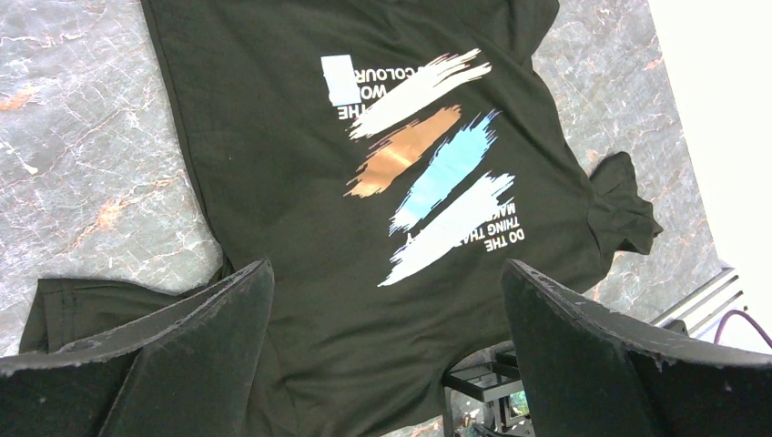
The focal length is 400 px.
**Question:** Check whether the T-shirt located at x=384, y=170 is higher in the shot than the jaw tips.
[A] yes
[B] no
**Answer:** A

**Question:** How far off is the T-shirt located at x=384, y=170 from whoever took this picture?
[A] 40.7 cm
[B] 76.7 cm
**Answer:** A

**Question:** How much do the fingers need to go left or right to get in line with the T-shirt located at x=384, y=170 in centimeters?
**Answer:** left: 0.4 cm

